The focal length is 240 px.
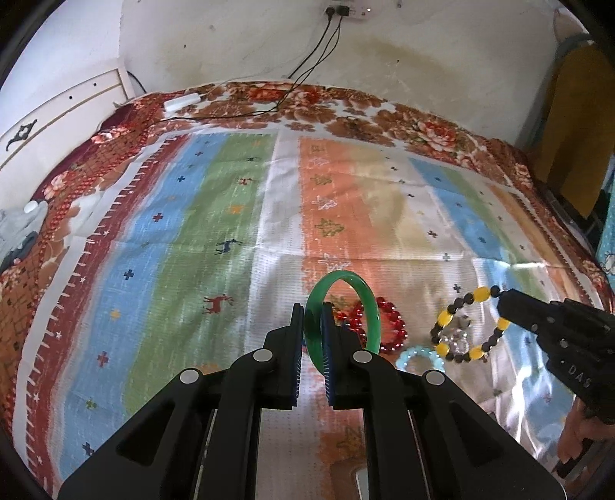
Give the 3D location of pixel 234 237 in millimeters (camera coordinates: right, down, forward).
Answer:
(-107, -23, 316)

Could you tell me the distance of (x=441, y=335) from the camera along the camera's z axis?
25.8 cm

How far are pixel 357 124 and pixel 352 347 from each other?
0.80 meters

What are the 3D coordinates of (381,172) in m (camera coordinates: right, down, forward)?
(0.165, -0.193, 0.515)

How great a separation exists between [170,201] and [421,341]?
43.7 centimetres

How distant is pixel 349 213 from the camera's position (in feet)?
1.29

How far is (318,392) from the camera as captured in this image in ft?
0.66

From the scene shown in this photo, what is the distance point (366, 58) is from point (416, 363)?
3.369 feet

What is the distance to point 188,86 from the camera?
731 millimetres

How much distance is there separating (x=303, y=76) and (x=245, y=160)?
60.9 cm

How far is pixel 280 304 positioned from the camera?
0.26 meters

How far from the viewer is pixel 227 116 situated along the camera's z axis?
0.63m

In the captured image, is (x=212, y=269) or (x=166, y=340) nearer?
(x=166, y=340)

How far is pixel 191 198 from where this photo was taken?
361mm

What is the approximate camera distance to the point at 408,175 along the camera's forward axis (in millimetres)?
532

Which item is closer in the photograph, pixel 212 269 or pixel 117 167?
pixel 212 269

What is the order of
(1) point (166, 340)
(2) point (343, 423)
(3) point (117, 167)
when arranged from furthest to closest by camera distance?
(3) point (117, 167) → (1) point (166, 340) → (2) point (343, 423)
